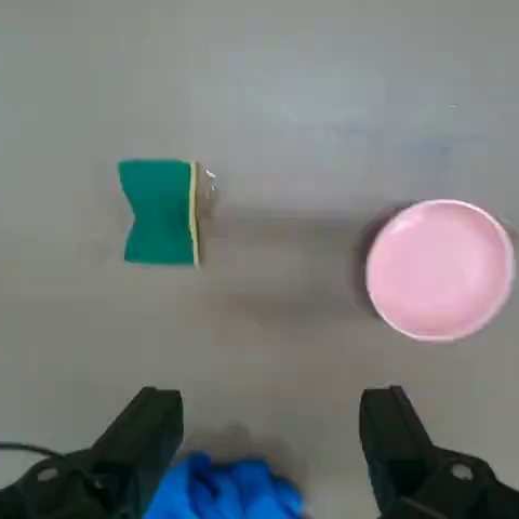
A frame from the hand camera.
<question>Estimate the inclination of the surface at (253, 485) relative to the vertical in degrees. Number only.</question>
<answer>61</answer>
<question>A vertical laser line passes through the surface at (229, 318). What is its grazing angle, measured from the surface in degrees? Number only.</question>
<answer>90</answer>
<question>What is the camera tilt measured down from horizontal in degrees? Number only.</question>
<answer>75</answer>
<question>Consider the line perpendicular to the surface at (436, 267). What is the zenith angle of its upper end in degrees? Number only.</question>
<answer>2</answer>
